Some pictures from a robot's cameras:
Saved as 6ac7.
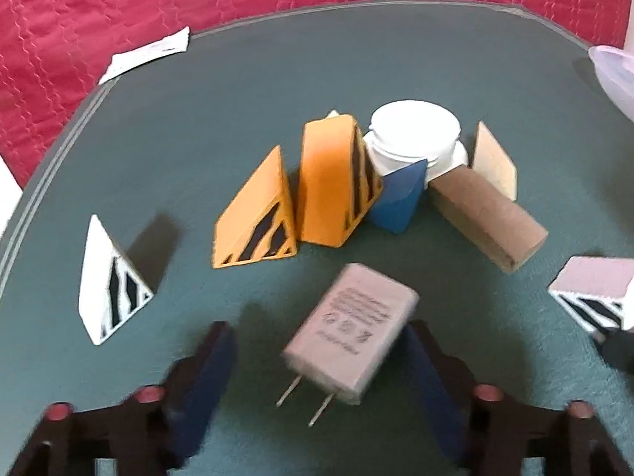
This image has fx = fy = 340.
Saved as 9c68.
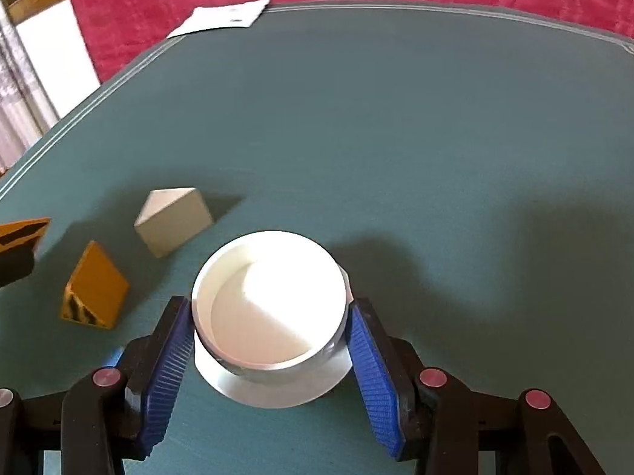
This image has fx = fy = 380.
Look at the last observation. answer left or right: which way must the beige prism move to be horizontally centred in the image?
Right
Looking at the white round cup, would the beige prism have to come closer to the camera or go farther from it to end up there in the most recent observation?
Closer
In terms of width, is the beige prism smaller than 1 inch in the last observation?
No
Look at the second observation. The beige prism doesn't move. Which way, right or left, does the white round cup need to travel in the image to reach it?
Left
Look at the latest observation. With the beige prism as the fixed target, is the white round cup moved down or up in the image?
Up
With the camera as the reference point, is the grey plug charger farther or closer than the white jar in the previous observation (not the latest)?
Closer
